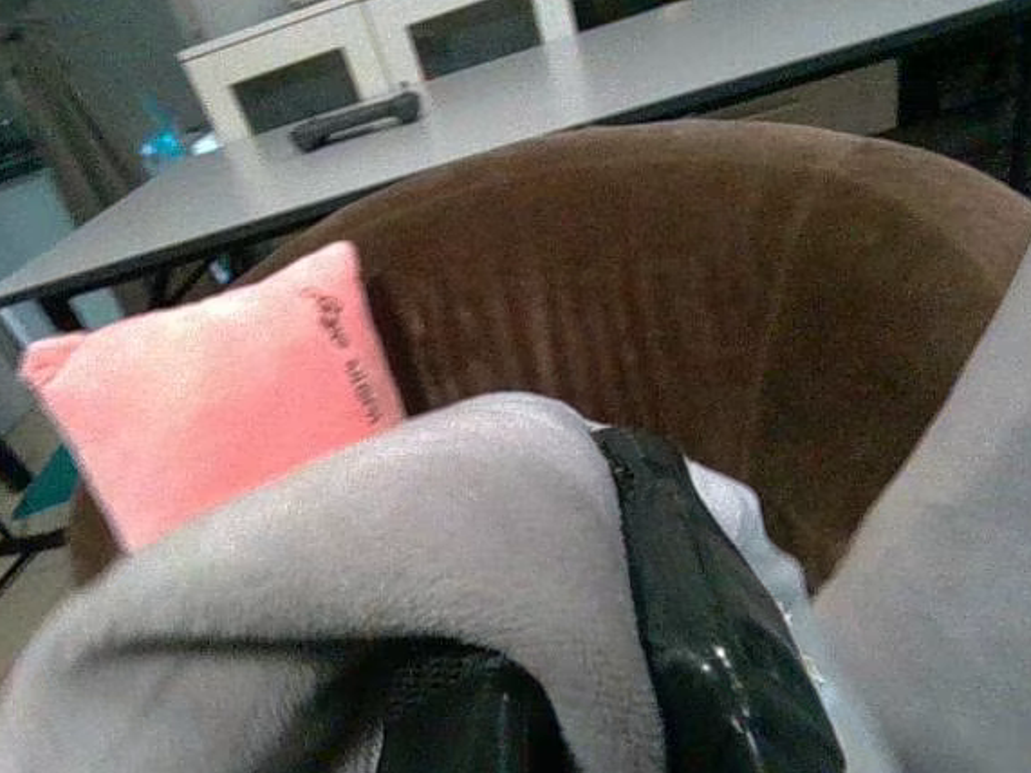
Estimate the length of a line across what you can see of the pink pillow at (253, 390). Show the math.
Actual span ≈ 25.0 cm
Endpoints: (72, 451), (380, 348)
Apparent span = √((380 − 72)² + (451 − 348)²) = 325 px
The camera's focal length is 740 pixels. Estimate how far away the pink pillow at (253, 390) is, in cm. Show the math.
Depth = focal length × actual span ÷ apparent span = 740 × 25.0 ÷ 325 = 56.9 cm
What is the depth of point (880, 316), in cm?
49.8
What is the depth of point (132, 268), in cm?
86.6
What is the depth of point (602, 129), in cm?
71.1
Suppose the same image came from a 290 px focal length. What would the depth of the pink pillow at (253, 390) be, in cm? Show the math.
Depth = focal length × actual span ÷ apparent span = 290 × 25.0 ÷ 325 = 22.3 cm
